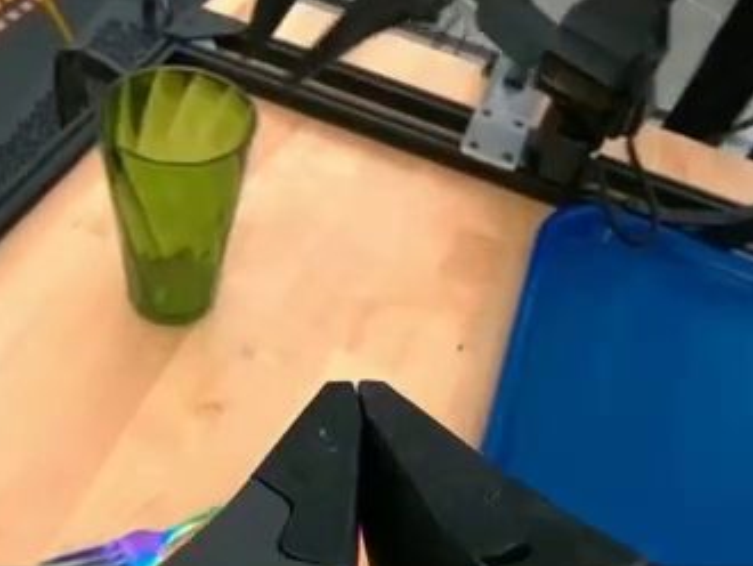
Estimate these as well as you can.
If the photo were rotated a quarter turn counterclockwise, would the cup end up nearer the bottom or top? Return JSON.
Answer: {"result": "bottom"}
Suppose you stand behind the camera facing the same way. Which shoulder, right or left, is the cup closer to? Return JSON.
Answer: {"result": "left"}
